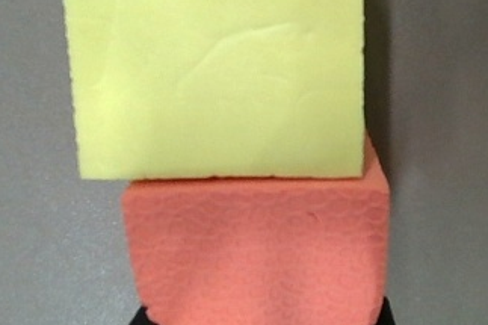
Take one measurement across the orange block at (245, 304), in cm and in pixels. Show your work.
True size ≈ 5.5 cm
Opposite edges: (153, 321), (384, 280)
Apparent size = √((384 − 153)² + (321 − 280)²) = 235 px
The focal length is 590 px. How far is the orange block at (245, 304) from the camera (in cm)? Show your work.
Depth = focal length × true size ÷ apparent size = 590 × 5.5 ÷ 235 = 13.8 cm
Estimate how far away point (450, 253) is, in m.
0.20
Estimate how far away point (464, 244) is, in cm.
20.4
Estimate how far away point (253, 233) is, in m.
0.13
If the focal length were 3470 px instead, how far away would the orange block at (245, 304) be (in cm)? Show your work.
Depth = focal length × true size ÷ apparent size = 3470 × 5.5 ÷ 235 = 81.2 cm
